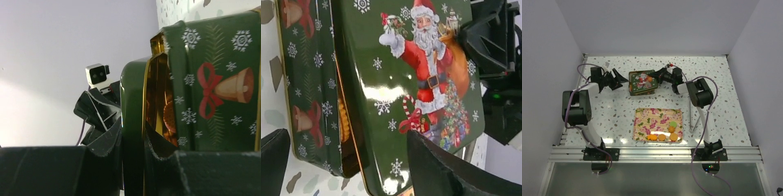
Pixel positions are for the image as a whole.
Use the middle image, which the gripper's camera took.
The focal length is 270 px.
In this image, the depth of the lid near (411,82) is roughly 0.21 m.
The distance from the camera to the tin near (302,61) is 0.18 m.
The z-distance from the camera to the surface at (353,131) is 0.19 m.
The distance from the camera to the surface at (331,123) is 0.18 m.
